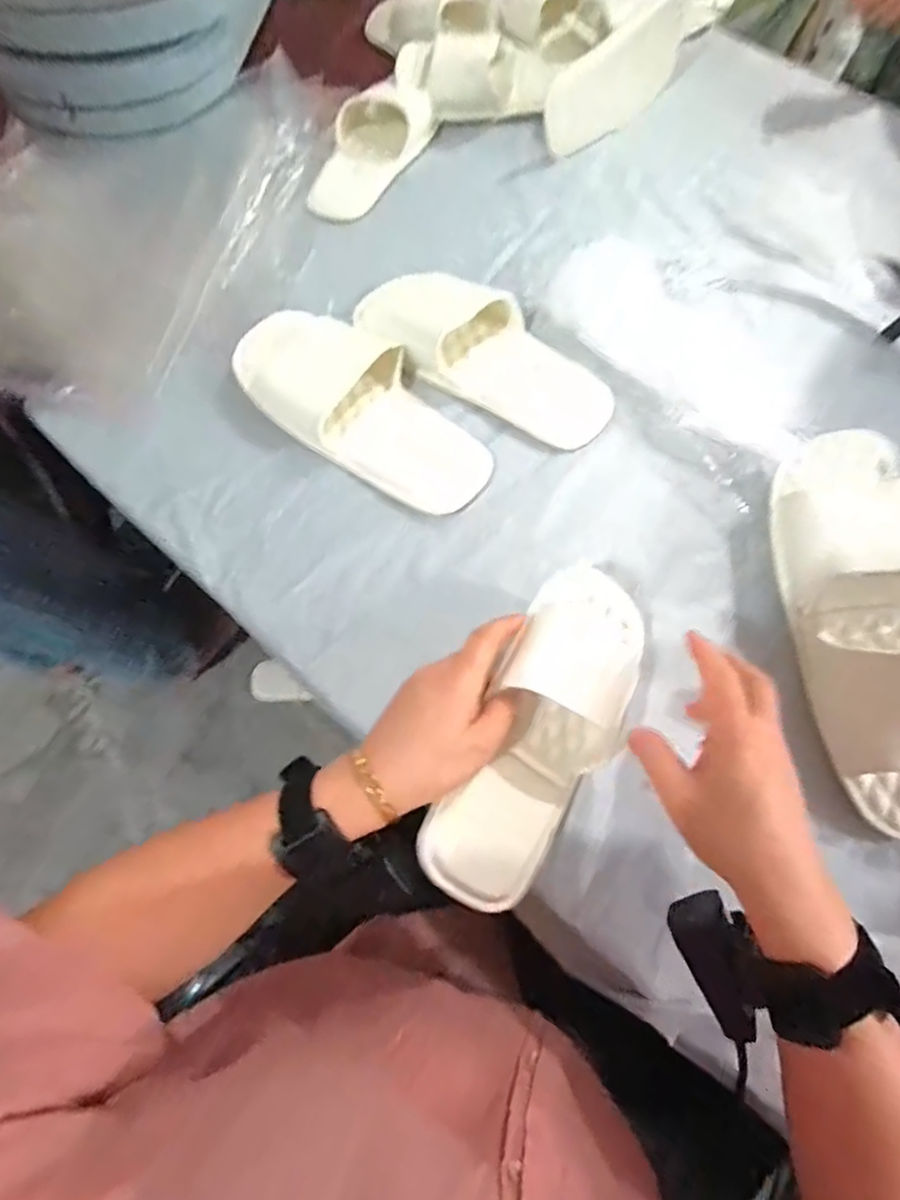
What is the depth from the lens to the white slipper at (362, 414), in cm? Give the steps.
Edges: (243, 335), (487, 485)
Actual span parallel to the image plane ≈ 25.9 cm
Span in the image = √((487 − 243)² + (485 − 335)²) = 286 px
Focal length ≈ 590 px
Depth = focal length × actual span ÷ span in the image = 590 × 25.9 ÷ 286 = 53.4 cm
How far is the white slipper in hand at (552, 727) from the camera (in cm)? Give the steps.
Edges: (619, 584), (459, 904)
Actual span parallel to the image plane ≈ 24.8 cm
Span in the image = √((619 − 459)² + (904 − 584)²) = 358 px
Depth = focal length × actual span ÷ span in the image = 590 × 24.8 ÷ 358 = 40.9 cm
